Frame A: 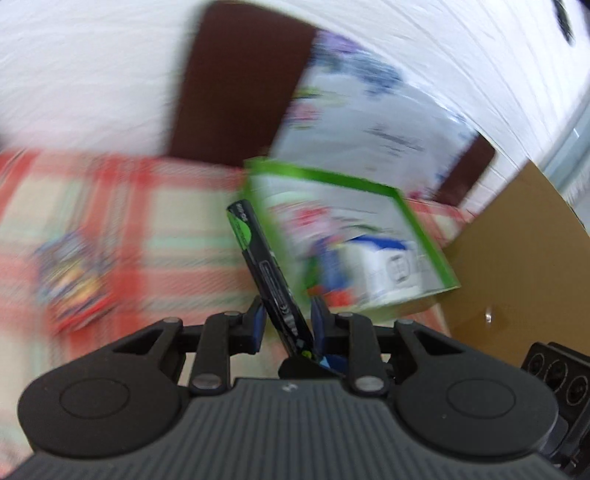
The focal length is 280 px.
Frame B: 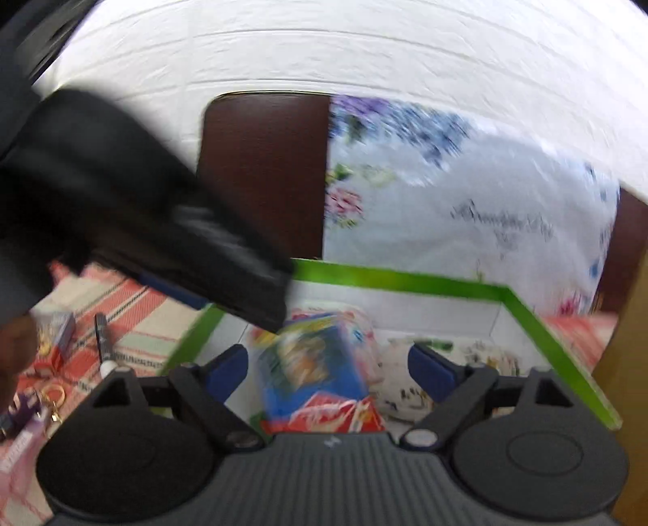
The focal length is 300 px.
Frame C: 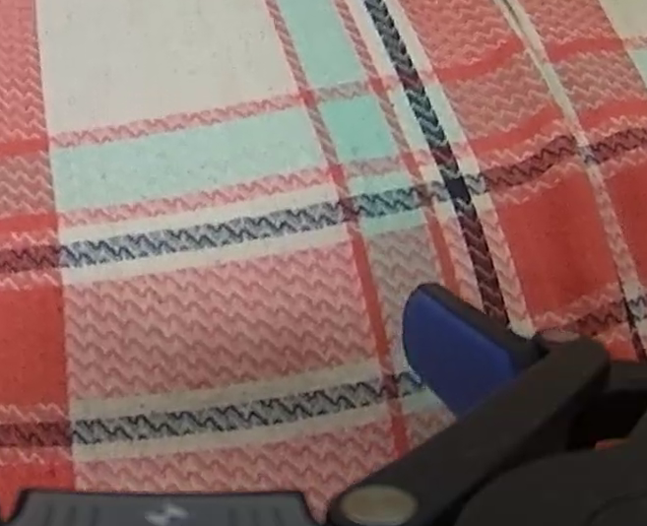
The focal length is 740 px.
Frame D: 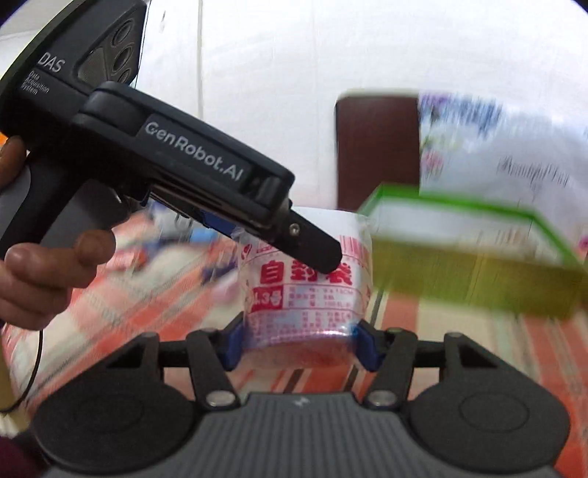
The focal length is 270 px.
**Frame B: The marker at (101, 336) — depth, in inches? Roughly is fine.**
10

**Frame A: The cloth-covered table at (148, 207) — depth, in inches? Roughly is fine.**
12

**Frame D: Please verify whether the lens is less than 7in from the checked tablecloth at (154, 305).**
No

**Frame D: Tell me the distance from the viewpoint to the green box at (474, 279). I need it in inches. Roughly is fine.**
9

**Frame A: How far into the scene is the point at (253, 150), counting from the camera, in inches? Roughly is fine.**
17

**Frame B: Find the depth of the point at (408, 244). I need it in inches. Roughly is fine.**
15

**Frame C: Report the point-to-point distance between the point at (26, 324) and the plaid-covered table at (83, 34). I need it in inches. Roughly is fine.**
4

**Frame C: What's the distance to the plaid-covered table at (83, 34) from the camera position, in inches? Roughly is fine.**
9

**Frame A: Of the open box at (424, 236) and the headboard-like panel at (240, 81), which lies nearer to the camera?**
headboard-like panel

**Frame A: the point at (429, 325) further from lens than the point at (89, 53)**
Yes

